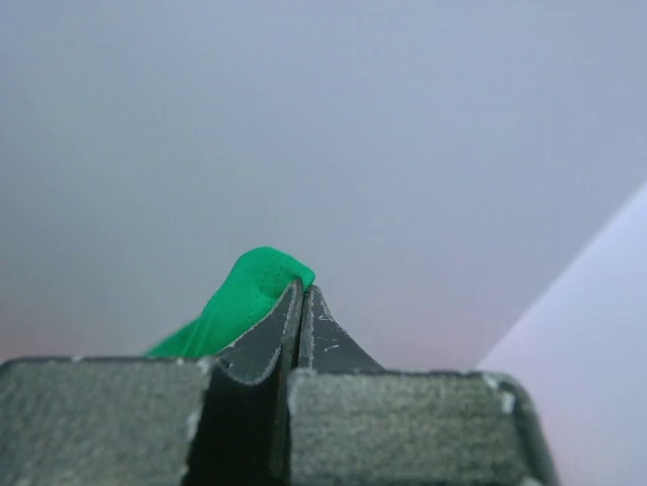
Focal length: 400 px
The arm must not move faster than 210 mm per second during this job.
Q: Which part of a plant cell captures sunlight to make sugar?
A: The chloroplast.
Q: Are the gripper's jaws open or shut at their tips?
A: Shut, or very nearly.
Q: How far into the scene is pixel (253,97), counting from the camera in cm?
A: 45.6
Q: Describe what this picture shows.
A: A dark, worn two-jawed gripper has its tips together beside a bit of bright green cloth, in front of a blurry, pale background.
Q: how far is pixel (376,351) from the spot @ (324,122) in real life
Use cm.
A: 52.4
Q: Depth to pixel (586,38), please. Use cm.
A: 53.7
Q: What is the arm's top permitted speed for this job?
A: The arm may move at up to 210 mm per second.
Q: i need the depth for the spot @ (324,122)
Use cm.
A: 50.0
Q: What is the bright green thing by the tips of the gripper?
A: It looks like a piece of smooth, soft fabric.
